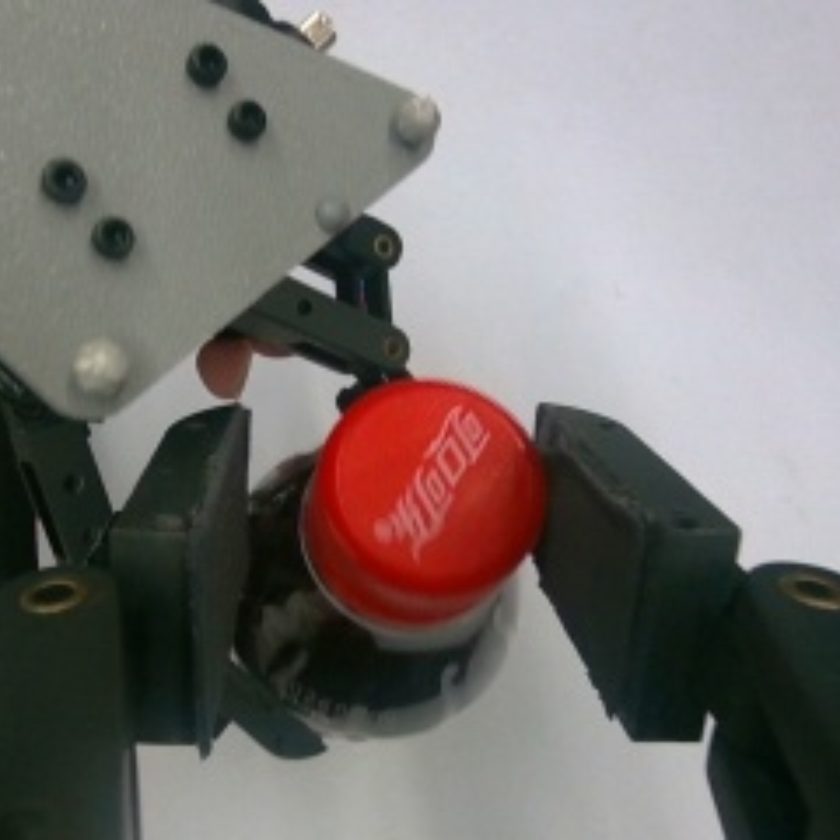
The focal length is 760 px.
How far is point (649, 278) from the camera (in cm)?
35.4
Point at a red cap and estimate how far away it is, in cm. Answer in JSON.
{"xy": [425, 505], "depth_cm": 9.1}
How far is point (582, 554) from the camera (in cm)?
8.5
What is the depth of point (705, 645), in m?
0.074
